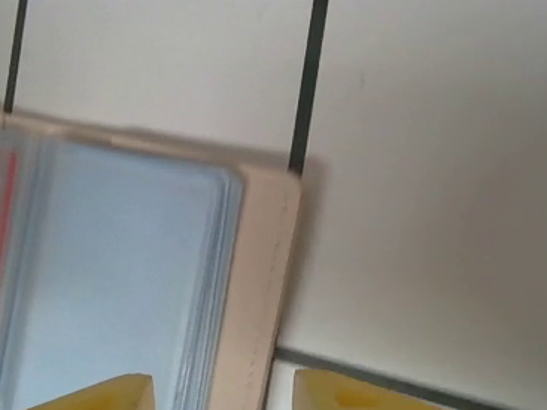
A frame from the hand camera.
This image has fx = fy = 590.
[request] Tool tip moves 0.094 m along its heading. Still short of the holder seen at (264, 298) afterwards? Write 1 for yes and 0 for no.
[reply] 0
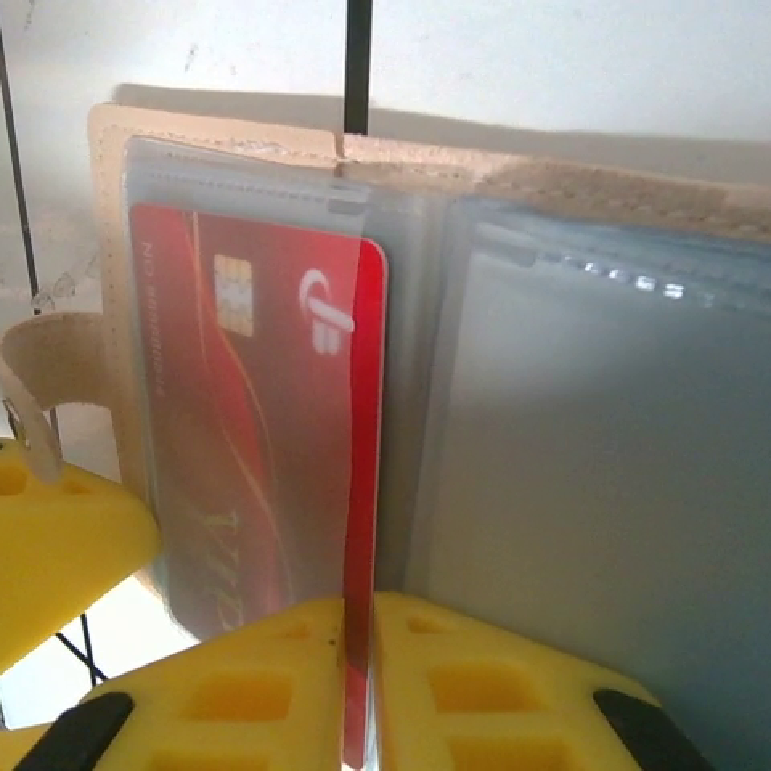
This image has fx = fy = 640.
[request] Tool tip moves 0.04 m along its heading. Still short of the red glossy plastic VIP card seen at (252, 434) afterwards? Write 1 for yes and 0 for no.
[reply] 0
